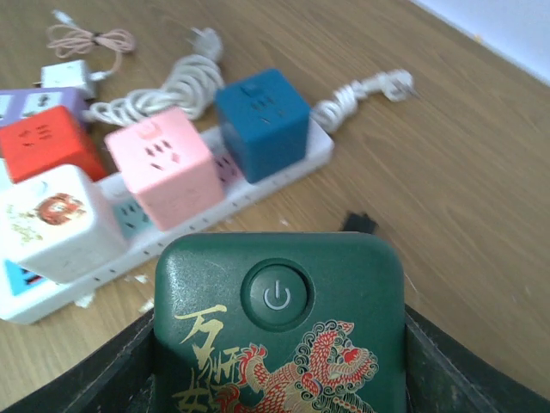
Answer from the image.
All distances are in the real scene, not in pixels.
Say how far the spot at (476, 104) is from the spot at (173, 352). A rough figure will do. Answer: approx. 42 cm
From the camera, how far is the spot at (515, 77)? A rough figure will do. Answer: approx. 40 cm
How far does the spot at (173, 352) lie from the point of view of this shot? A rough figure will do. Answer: approx. 7 cm
